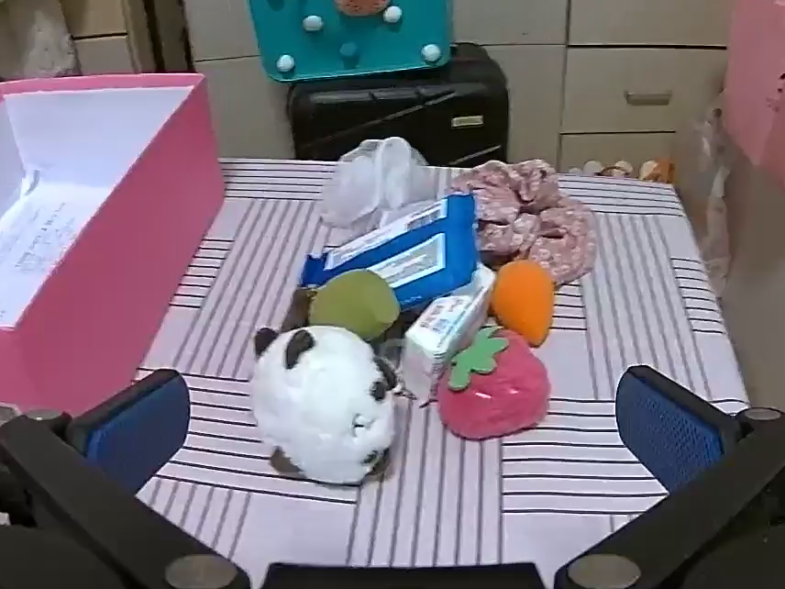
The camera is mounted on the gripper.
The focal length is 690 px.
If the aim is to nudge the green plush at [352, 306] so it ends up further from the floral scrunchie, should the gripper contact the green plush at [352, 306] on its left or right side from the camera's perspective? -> right
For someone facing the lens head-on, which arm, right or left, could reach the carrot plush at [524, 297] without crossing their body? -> left
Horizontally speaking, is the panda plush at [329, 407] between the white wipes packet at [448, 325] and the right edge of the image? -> no
